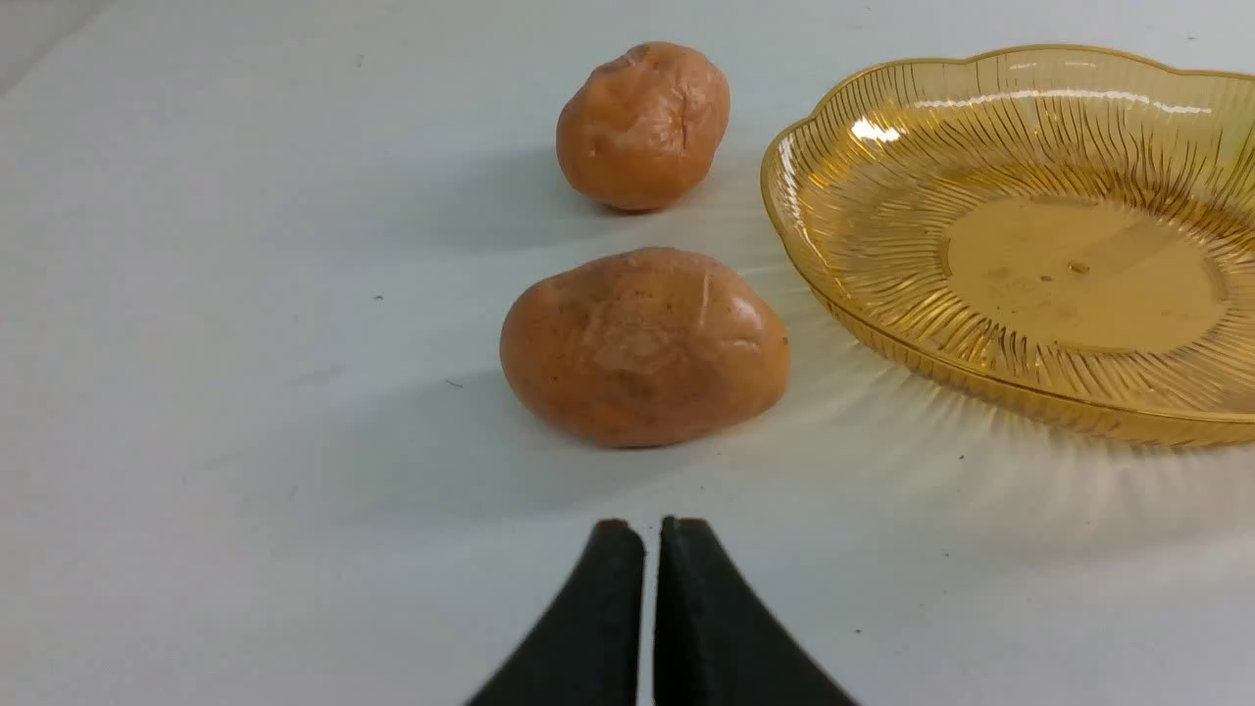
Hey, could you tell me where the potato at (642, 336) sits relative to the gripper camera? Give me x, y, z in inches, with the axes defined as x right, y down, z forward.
0.1, -0.3, 9.9
